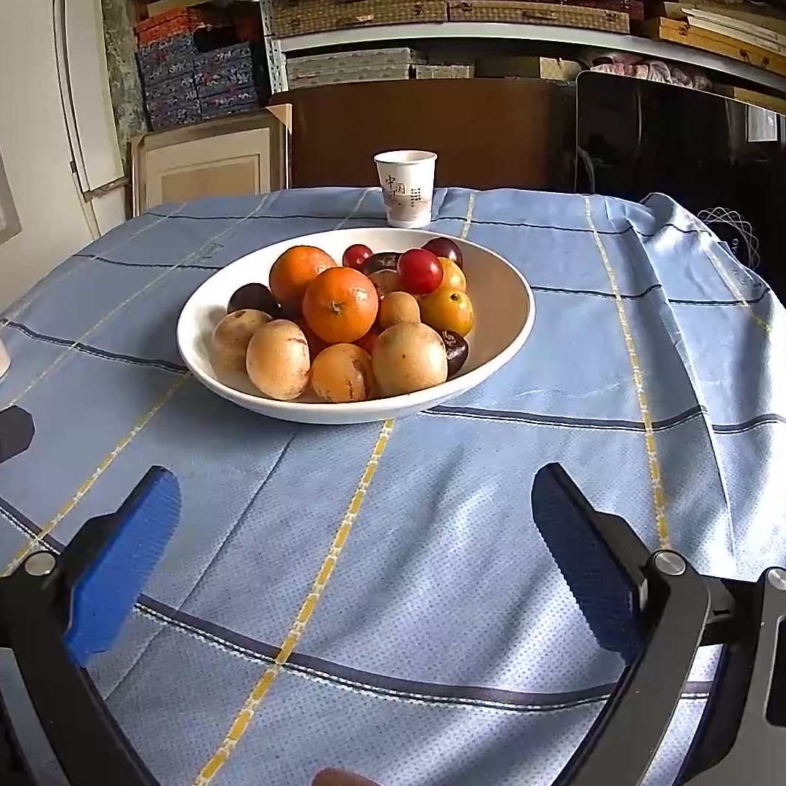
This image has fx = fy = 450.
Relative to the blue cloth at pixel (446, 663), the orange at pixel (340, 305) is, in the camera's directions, 1.8 in left, 5.9 in up and 4.5 in forward.
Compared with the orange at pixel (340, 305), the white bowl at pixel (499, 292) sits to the right in the photo.
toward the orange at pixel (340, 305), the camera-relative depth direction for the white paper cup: closer
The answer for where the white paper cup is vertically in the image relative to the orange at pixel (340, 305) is up.
